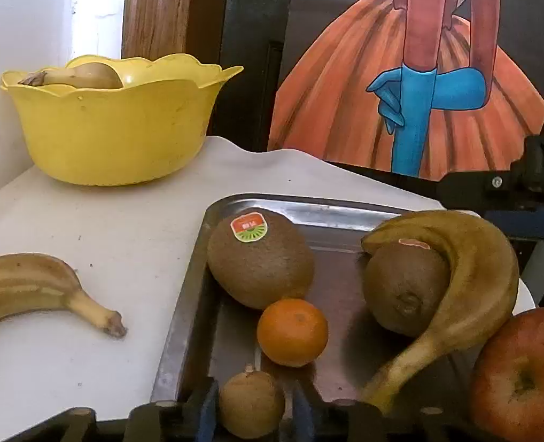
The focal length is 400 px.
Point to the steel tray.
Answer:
(280, 211)

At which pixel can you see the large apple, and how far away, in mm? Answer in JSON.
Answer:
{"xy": [539, 380], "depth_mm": 120}

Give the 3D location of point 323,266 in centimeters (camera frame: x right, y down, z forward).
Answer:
(3.5, 3.0, 26.3)

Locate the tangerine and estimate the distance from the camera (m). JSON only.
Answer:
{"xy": [292, 332], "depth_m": 0.173}

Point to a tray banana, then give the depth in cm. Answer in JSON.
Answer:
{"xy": [457, 294], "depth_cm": 15.7}

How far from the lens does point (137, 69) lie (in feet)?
1.345

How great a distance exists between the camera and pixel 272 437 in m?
0.146

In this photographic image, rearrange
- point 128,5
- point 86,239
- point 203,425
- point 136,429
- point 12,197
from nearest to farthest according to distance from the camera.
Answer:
point 136,429 < point 203,425 < point 86,239 < point 12,197 < point 128,5

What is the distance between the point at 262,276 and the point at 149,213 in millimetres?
138

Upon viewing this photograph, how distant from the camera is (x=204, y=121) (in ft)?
1.109

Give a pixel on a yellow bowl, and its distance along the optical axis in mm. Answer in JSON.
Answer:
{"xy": [115, 134], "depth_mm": 275}

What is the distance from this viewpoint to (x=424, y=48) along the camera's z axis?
644mm

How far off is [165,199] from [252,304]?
0.502 ft

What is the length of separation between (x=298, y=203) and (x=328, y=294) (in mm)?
99

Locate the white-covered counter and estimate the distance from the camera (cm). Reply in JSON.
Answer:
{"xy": [104, 262], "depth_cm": 23.5}

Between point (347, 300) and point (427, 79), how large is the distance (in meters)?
0.596

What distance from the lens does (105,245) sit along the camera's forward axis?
0.252 metres

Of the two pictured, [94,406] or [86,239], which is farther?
[86,239]

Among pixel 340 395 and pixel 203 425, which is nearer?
pixel 203 425

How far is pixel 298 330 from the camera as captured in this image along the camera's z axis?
0.570ft

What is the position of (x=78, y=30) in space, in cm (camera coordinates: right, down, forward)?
(-22.8, -24.5, 40.4)

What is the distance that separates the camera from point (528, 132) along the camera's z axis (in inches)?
29.01

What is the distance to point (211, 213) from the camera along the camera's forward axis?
289 millimetres
